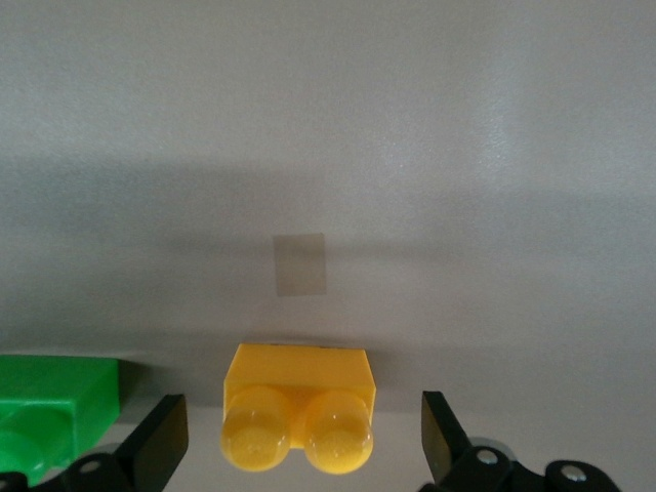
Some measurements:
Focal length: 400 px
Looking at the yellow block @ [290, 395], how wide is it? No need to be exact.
About 6 cm across.
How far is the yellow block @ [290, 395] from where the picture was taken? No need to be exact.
Depth: 16 cm.
